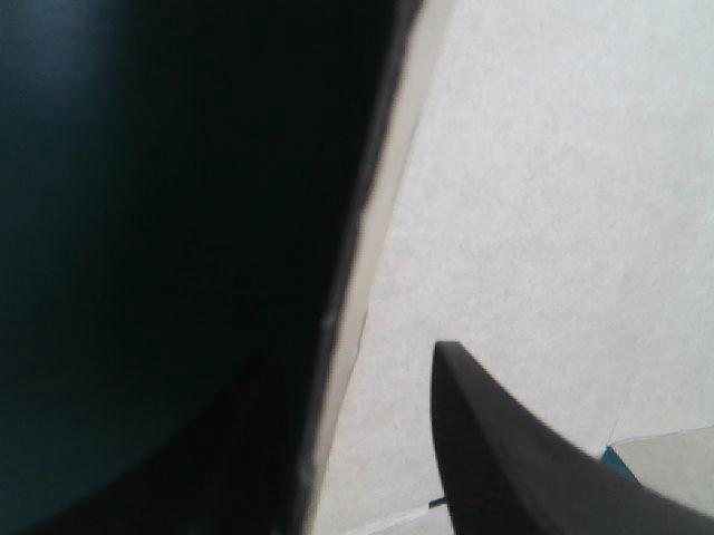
Now determine: the spot at pixel x=515, y=498 or the pale board seen at x=558, y=167, which is farther from the camera?
[1] the spot at pixel x=515, y=498
[2] the pale board seen at x=558, y=167
2
Kindly provide the distance between the spot at pixel x=488, y=460 and the spot at pixel x=247, y=56.
[1] 16.2 cm
[2] 8.8 cm
2
What's the depth of the spot at pixel x=488, y=460 in this frame?
[1] 7.8 cm
[2] 3.3 cm
[3] 5.1 cm
1
Tell me if the spot at pixel x=425, y=112 is nearer to the camera than 9 cm.
[1] Yes
[2] No
2
What's farther from the viewpoint: the spot at pixel x=457, y=241 or the spot at pixel x=518, y=318?
[1] the spot at pixel x=518, y=318
[2] the spot at pixel x=457, y=241
1
